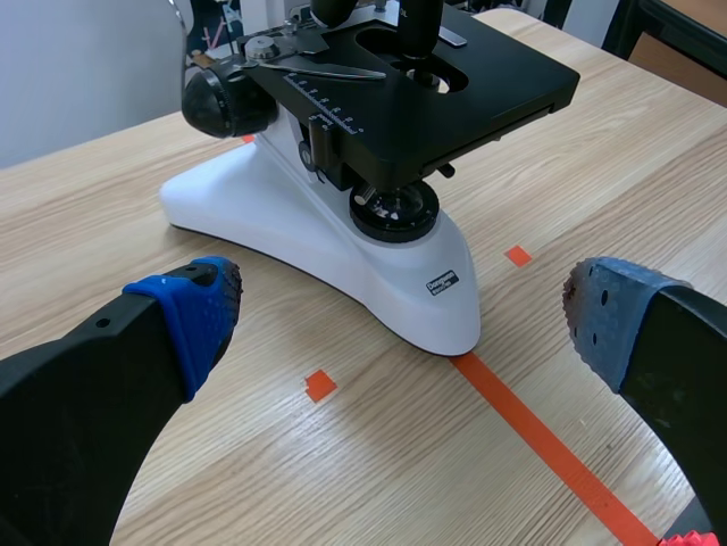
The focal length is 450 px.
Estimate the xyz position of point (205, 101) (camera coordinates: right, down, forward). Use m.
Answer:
(-0.106, -0.117, 0.290)

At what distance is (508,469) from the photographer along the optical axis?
0.296 m

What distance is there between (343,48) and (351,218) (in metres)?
0.112

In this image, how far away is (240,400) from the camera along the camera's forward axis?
0.318 m

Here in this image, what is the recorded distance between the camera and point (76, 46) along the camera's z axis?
1.132 meters

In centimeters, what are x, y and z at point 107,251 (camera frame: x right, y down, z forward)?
(-23.3, -2.6, 39.7)

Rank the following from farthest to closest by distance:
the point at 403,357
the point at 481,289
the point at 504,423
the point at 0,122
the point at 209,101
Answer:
the point at 0,122, the point at 481,289, the point at 403,357, the point at 504,423, the point at 209,101

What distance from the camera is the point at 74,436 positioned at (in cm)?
6.9

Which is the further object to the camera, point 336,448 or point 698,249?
point 698,249

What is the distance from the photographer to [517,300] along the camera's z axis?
0.380 meters

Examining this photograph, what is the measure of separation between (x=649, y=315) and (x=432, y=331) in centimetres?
23.2

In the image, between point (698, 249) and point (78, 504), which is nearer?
point (78, 504)

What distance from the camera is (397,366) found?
0.338 meters

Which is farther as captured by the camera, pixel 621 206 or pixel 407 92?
pixel 621 206

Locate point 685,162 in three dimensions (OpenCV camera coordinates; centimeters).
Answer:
(36.8, -13.8, 51.1)

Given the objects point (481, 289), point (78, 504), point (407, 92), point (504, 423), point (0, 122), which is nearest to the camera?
point (78, 504)

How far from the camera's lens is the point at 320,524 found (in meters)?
0.271

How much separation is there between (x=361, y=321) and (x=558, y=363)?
0.156 meters

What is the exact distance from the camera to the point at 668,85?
62.2 cm

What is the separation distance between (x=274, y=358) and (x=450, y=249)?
15.5cm

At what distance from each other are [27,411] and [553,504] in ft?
0.998

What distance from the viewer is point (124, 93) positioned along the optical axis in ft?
4.263

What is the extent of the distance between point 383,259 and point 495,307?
0.395 ft
